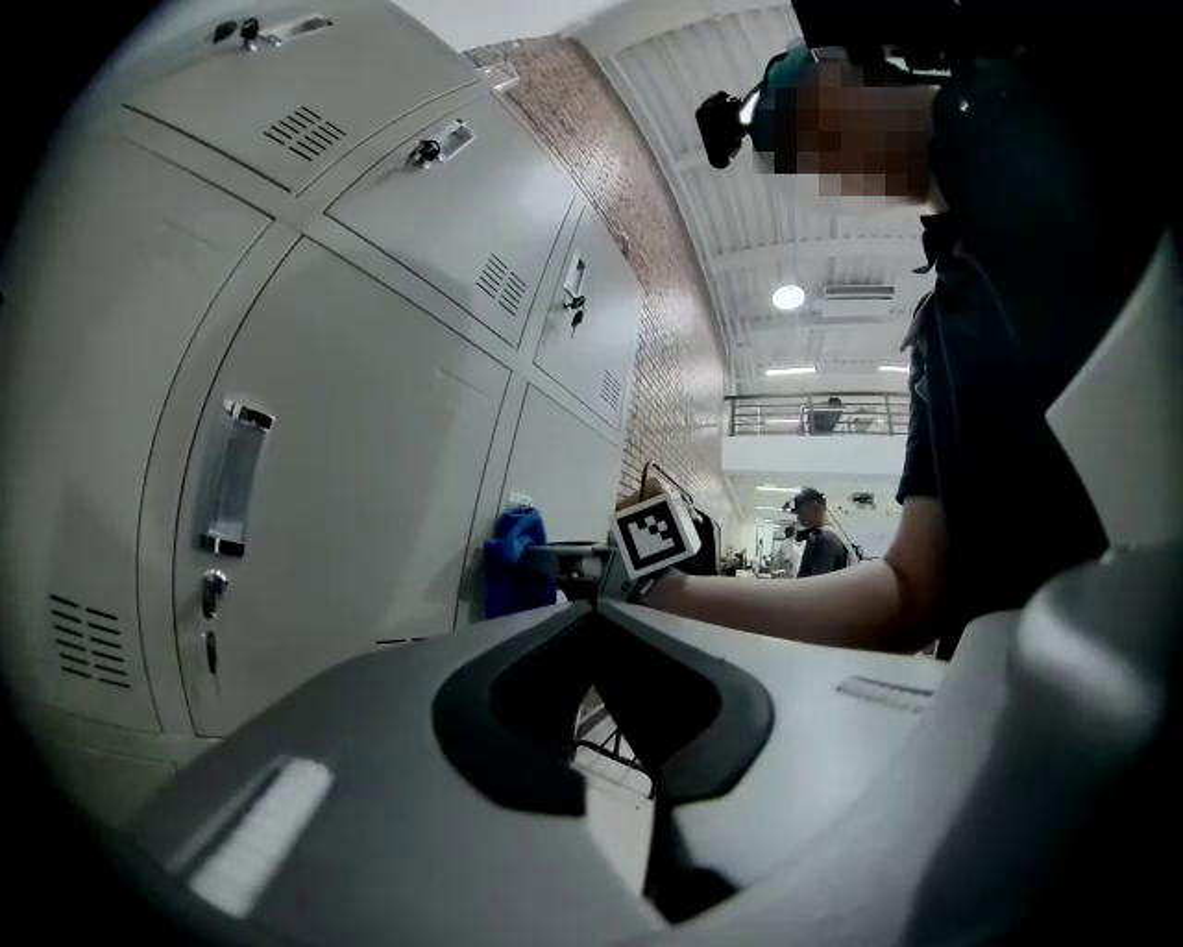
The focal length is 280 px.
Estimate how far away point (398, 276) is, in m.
0.203
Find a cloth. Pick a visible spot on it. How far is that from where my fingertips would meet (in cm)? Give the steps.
Where the fingertips would meet: at (610, 598), depth ≈ 11.0 cm
Cloth: at (516, 555), depth ≈ 28.5 cm
Forward = object depth - fingertip depth = 28.5 - 11.0 = 17.5 cm
Right of the fingertips ≈ -8.8 cm
Down from the fingertips ≈ 3.8 cm
Straight-line distance = sqrt(forward^2 + right^2 + down^2) = sqrt(17.5^2 + (-8.8)^2 + 3.8^2) = 20.0 cm
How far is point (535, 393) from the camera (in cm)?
36.9
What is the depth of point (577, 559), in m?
0.281
